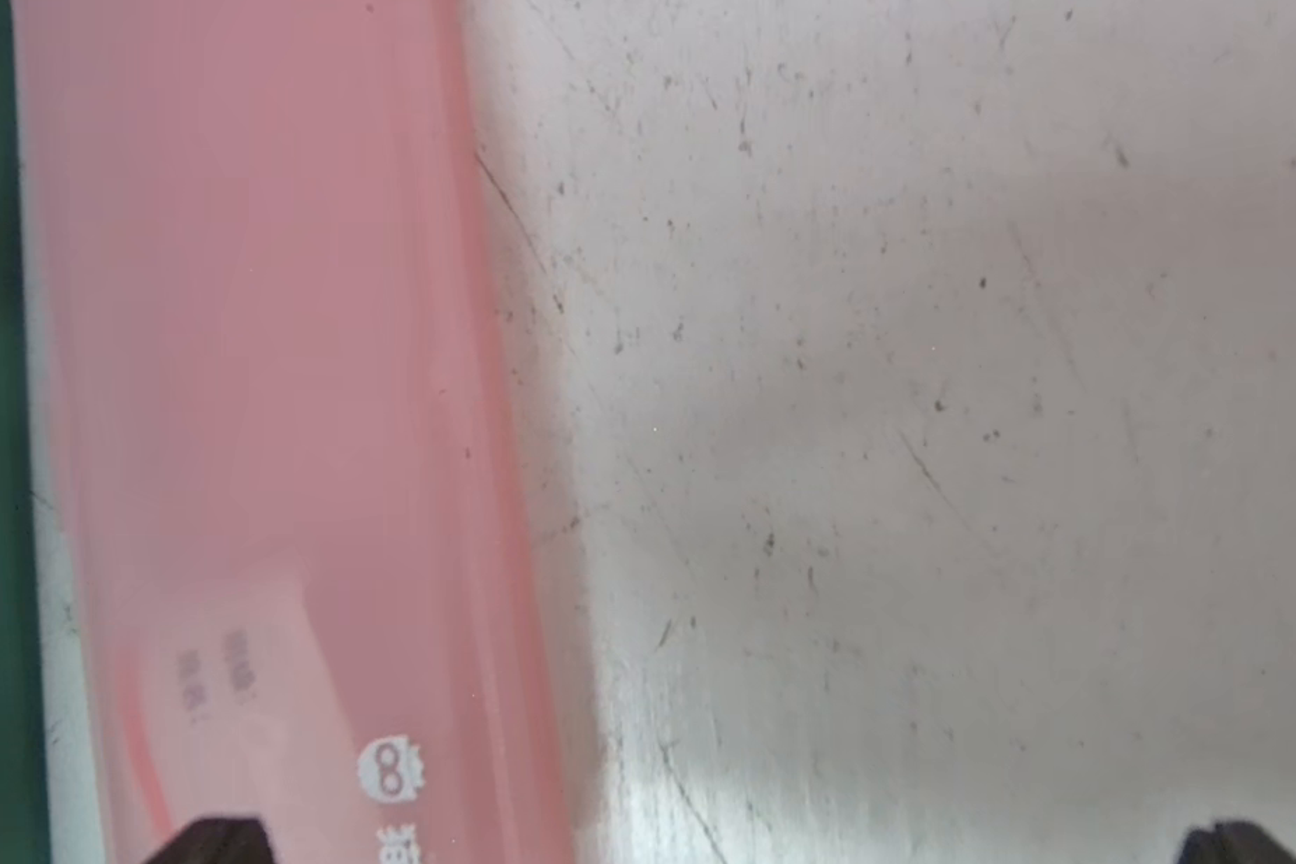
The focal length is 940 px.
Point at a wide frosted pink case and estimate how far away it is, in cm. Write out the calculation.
Location: (277, 376)
Opposite edges: (56, 470), (506, 409)
Apparent size = √((506 - 56)² + (470 - 409)²) = 454 px
Actual size ≈ 7.9 cm
Depth = focal length · actual size / apparent size = 940 · 7.9 / 454 = 16.4 cm
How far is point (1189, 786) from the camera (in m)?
0.145
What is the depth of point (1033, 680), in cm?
14.9
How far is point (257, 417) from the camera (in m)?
0.157
